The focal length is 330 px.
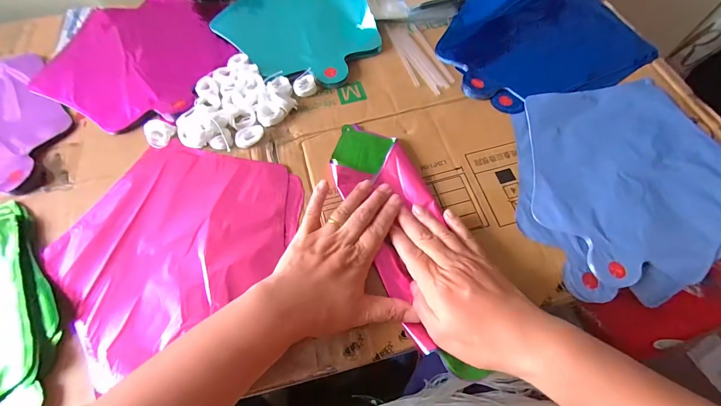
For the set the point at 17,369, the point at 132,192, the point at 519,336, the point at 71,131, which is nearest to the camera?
the point at 519,336

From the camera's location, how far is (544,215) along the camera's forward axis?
0.334 metres

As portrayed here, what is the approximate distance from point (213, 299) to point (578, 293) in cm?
33.7

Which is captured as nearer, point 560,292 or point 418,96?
point 560,292

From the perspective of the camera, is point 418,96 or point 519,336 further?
point 418,96

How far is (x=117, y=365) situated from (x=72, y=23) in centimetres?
53.4

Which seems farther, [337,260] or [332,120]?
[332,120]

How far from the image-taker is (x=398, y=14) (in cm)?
46.8

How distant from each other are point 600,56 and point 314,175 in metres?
0.406

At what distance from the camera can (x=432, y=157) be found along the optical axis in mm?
369

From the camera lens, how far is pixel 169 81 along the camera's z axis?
424 mm

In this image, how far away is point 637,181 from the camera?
345 mm

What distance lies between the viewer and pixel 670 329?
53.3 centimetres

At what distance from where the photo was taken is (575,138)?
37.2cm

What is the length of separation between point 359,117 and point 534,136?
0.668 ft

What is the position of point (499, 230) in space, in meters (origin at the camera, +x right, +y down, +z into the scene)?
(0.141, 0.028, 0.334)

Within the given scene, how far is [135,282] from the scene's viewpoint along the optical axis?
0.310 meters

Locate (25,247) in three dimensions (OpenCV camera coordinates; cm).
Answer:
(-33.6, 4.5, 32.8)

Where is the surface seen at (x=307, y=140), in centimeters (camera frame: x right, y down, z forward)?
(-6.2, -7.3, 38.3)

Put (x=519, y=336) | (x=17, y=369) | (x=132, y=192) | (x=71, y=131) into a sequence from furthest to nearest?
(x=71, y=131) > (x=132, y=192) > (x=17, y=369) > (x=519, y=336)

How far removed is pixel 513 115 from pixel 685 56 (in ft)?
3.593

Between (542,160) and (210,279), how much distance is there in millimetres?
363

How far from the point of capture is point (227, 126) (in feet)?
1.272
